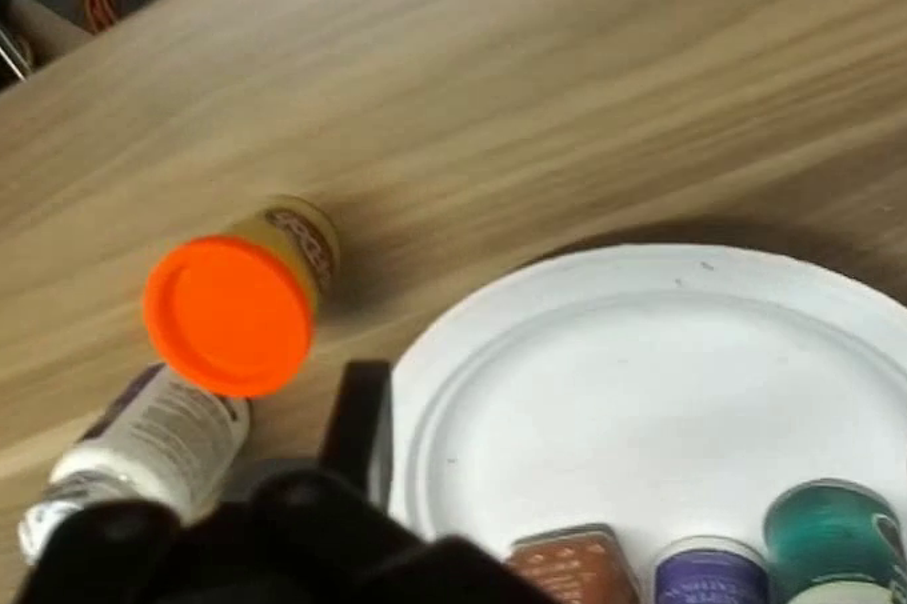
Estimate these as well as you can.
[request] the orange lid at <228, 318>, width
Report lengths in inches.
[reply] 2.0 inches
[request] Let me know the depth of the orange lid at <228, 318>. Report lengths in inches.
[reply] 11.4 inches
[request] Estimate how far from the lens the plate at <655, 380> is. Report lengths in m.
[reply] 0.327 metres
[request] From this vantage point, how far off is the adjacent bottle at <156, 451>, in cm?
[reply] 31.5 centimetres
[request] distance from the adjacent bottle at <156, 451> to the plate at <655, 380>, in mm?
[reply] 165 millimetres
